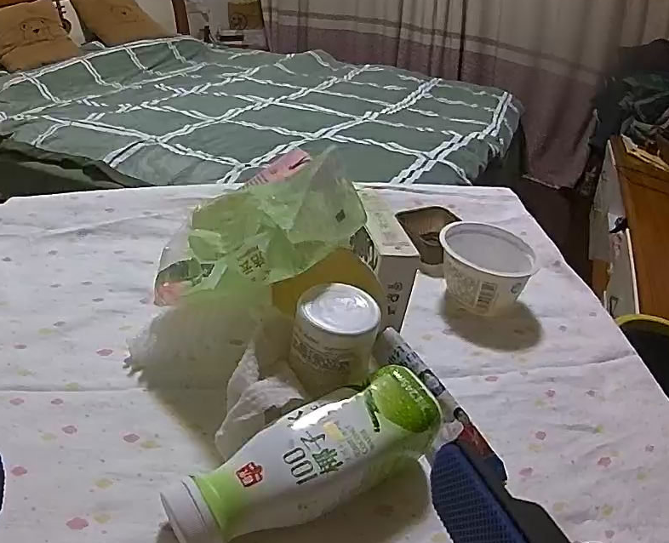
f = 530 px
camera depth of the point at (328, 506)	0.252 m.
true distance the point at (450, 320) to the point at (213, 245)	0.223 m.
the point at (459, 465) depth (from camera)	0.101 m.
shallower of the point at (333, 534) and the point at (168, 227)	The point at (333, 534).
distance camera to the point at (450, 320)	0.442 m.
